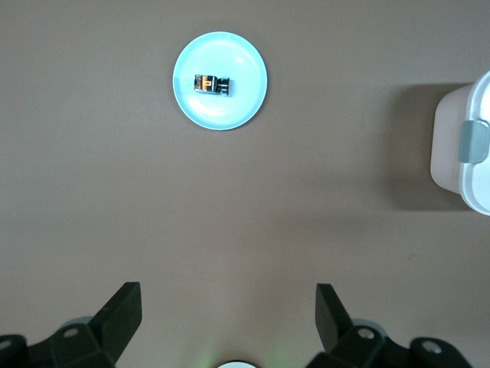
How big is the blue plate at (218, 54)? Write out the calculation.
Physical span ≈ 18.4 cm
Opposite edges: (220, 31), (220, 129)
Apparent span = 129 - 31 = 98 px
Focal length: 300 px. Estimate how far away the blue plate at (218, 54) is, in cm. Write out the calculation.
Distance from the camera = focal length * physical span / apparent span = 300 * 18.4 / 98 = 56.3 cm
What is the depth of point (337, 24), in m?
0.568
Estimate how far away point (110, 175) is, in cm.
63.2
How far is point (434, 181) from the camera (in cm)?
61.3
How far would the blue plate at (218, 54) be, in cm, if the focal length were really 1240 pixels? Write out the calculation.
Distance from the camera = focal length * physical span / apparent span = 1240 * 18.4 / 98 = 232.8 cm
